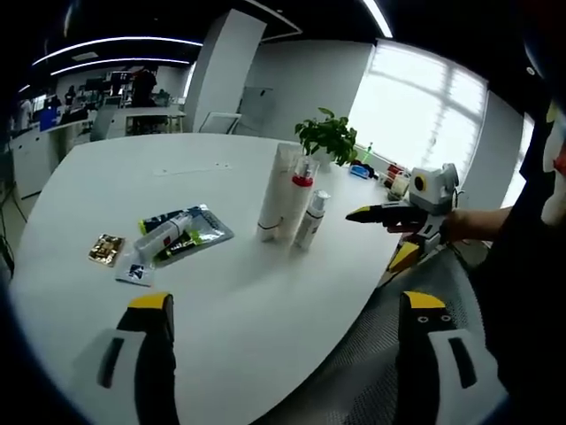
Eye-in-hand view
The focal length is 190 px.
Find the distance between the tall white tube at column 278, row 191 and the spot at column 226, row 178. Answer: Approx. 0.303 meters.
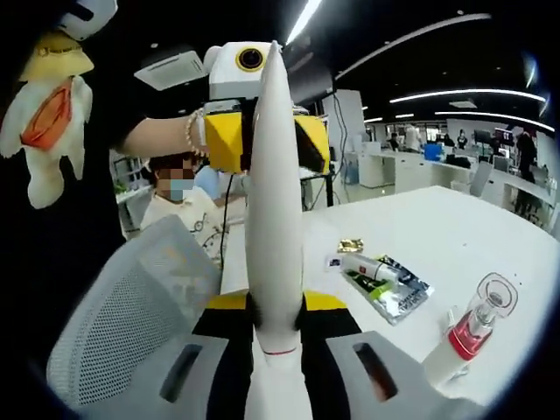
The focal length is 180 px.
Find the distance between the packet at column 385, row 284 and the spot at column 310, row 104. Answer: Approx. 0.676 meters.
